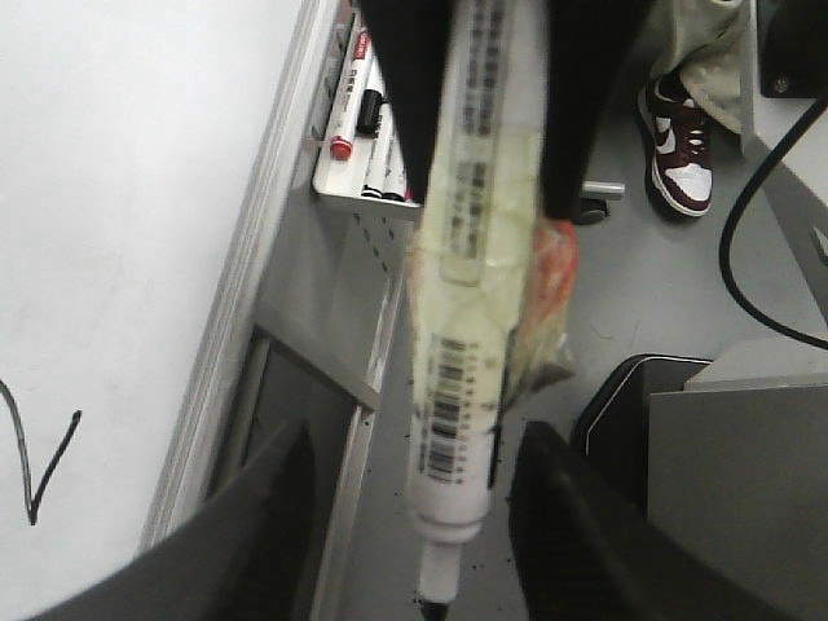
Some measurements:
### how far is the white marker at pixel (355,78) off the gripper centerline, left or right?
left: 0.039 m

### how far ahead of the gripper tips is the white marker at pixel (355,78) along its axis
approx. 0.412 m

### In the wrist camera, up or down from the end effector centerline, how far is the white marker at pixel (355,78)?
up: 0.048 m

